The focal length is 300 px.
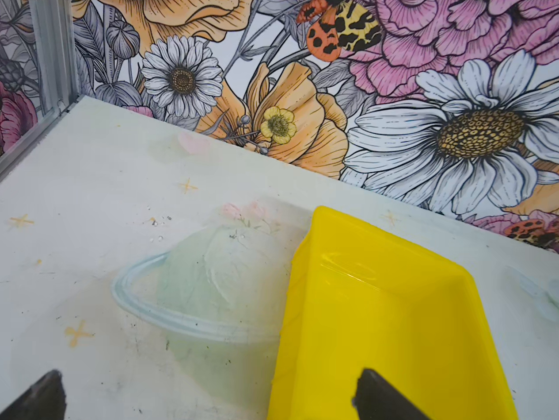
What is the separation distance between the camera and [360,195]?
53.7 centimetres

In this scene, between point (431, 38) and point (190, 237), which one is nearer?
point (190, 237)

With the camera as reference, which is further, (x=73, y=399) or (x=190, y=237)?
(x=190, y=237)

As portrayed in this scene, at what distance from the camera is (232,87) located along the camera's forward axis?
46.3 centimetres

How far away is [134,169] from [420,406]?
0.41m

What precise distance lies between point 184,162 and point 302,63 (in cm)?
21.4

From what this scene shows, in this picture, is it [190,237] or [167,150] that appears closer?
[190,237]

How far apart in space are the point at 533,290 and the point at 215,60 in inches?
22.82

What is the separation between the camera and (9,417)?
0.06 m

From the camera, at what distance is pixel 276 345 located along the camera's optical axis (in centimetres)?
30.1

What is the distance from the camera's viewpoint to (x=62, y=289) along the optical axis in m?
0.25

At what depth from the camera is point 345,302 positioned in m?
0.37

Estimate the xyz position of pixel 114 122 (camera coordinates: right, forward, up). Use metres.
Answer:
(-0.251, 0.415, 0.125)

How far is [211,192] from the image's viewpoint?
15.91 inches

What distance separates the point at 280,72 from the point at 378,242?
263mm

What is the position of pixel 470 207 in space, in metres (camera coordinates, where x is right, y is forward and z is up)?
(0.322, 0.612, 0.003)

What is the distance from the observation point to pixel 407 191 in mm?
589

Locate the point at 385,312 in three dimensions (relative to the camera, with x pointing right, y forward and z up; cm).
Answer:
(12.1, 38.9, -11.5)

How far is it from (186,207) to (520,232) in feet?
2.00

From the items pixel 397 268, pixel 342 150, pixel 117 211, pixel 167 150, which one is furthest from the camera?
pixel 342 150

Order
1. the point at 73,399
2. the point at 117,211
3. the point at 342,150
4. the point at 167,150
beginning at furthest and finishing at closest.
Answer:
1. the point at 342,150
2. the point at 167,150
3. the point at 117,211
4. the point at 73,399

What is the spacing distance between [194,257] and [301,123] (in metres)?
0.28

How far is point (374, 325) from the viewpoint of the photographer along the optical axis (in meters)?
0.37
